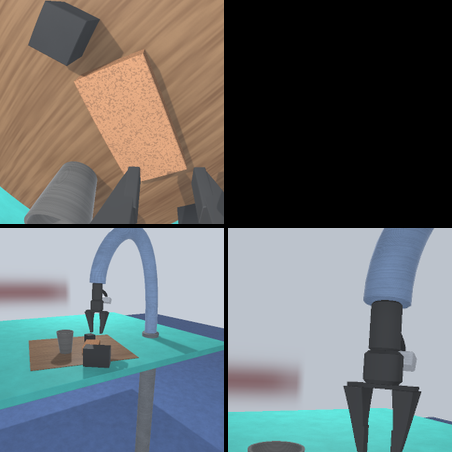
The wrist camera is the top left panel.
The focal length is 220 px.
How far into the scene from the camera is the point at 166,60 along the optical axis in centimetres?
18.2

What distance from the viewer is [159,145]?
19.2 centimetres

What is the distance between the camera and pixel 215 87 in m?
0.183

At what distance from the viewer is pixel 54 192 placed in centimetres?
19.9

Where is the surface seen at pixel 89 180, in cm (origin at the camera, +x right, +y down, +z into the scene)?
(-2.7, 7.5, 23.4)

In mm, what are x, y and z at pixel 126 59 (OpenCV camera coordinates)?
(11, -41, 166)

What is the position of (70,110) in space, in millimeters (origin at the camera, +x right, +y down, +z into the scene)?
(-43, -2, 222)

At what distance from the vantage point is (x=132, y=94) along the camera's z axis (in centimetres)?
17.6

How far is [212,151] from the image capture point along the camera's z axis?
0.214m

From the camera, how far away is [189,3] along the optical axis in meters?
0.156

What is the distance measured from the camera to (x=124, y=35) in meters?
0.179

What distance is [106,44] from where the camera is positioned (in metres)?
0.186
